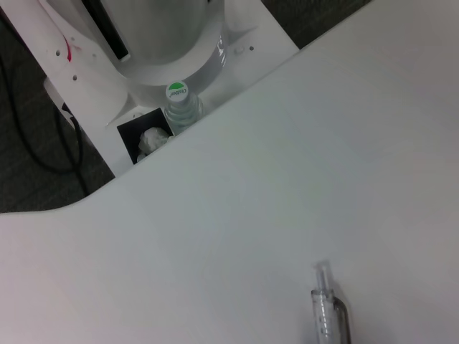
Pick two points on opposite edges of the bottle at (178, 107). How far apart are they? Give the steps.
Real span: about 5.2 cm
Edges: (165, 113), (199, 98)
Span in pixels = sqrt((199 - 165)^2 + (113 - 98)^2) = 37 px
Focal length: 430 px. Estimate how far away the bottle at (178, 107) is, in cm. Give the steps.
Distance from the camera = focal length * real span / span in pixels = 430 * 5.2 / 37 = 60.4 cm
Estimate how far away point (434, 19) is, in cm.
24.0
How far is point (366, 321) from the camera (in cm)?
21.0
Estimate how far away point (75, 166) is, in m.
0.966
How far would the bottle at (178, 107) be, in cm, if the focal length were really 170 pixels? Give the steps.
Distance from the camera = focal length * real span / span in pixels = 170 * 5.2 / 37 = 23.9 cm
